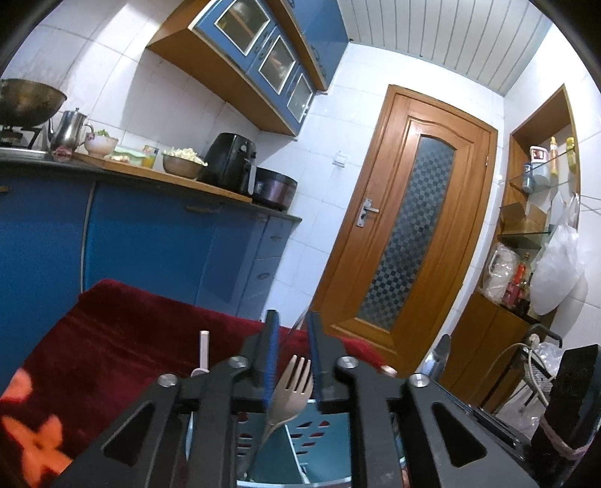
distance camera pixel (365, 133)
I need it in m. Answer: ~1.315 m
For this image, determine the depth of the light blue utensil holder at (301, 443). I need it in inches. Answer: ~6.1 in
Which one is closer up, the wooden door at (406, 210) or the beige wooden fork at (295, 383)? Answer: the beige wooden fork
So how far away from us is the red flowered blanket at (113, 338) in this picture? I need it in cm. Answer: ~21.6 cm
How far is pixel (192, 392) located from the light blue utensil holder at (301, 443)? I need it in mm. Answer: ~155 mm
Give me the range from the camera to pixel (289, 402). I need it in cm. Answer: ~12.8 cm
